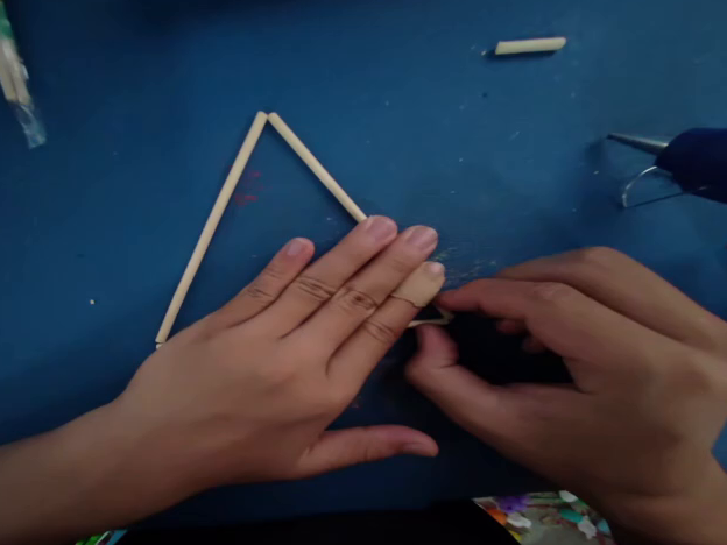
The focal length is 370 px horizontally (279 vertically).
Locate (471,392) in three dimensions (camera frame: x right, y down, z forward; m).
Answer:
(0.042, 0.064, 0.150)

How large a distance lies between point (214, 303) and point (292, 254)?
0.159 feet

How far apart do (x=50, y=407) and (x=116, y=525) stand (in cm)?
8.0

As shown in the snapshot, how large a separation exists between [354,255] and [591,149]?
0.385 feet

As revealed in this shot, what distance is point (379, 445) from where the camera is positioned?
0.15 metres

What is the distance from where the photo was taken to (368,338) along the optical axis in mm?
155

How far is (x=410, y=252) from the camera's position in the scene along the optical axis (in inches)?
6.61

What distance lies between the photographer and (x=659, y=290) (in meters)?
0.14

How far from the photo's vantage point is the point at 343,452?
0.15 m

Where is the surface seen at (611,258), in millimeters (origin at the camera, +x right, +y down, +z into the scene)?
(80, -4, 144)

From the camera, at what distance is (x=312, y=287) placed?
0.15m

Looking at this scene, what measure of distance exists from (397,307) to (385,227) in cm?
4.5

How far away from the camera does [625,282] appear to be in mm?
139

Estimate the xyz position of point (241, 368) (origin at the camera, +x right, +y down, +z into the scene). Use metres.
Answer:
(-0.044, 0.046, 0.127)

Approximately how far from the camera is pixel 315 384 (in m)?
0.13

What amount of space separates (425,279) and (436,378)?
0.06m

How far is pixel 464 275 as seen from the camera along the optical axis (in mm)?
186

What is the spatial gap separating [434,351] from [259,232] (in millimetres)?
103
